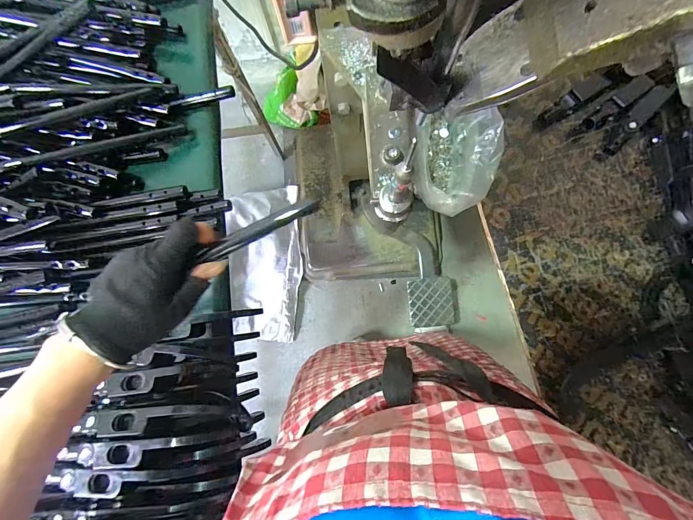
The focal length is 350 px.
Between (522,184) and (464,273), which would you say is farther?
(464,273)

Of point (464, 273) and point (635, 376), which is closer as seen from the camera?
point (635, 376)

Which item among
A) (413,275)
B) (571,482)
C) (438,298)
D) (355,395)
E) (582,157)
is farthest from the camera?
(413,275)

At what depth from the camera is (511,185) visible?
0.52 metres

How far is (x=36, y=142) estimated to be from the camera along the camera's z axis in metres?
0.46

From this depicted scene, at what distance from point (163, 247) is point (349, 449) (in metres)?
0.21

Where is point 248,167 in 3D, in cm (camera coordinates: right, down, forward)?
(-35.9, -34.1, 129.9)

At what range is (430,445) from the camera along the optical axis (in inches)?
7.08

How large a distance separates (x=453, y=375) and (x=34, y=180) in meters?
0.55

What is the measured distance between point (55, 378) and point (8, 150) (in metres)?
0.38

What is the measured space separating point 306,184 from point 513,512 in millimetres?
1119

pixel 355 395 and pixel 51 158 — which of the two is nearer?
pixel 355 395

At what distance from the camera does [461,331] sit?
124.1cm

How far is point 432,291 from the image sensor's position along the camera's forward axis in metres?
1.08

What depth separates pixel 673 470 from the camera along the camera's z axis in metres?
0.45

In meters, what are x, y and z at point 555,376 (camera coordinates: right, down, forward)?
(0.280, 0.157, 0.474)

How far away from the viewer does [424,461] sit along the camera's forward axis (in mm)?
168

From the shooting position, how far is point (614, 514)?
5.24 inches

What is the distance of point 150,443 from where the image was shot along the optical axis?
0.36 meters

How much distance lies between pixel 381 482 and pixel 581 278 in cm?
46.4

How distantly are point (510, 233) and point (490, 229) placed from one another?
0.093 ft

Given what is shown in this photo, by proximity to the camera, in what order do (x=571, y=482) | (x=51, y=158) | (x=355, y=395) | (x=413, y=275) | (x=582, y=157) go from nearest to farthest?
(x=571, y=482) < (x=355, y=395) < (x=51, y=158) < (x=582, y=157) < (x=413, y=275)

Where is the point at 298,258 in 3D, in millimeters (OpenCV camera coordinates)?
(-164, -6, 1202)
